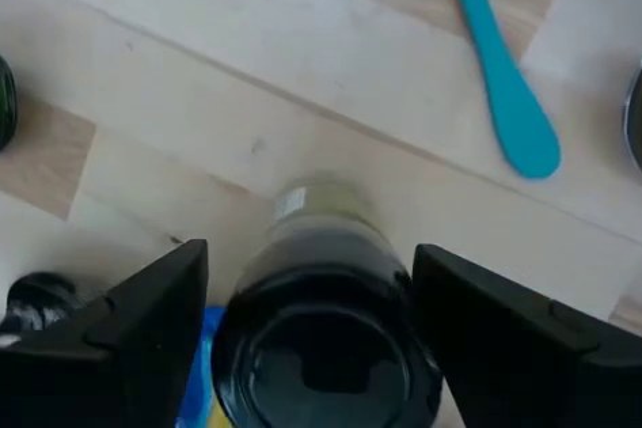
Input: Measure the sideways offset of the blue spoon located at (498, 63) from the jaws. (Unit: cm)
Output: right 7.4 cm
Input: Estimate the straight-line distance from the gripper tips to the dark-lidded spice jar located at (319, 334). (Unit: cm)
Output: 3.0 cm
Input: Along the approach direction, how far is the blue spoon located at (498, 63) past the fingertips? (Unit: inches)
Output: 2.9 in
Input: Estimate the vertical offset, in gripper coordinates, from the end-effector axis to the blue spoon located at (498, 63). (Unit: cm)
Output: up 4.1 cm
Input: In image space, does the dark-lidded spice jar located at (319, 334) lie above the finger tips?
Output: no
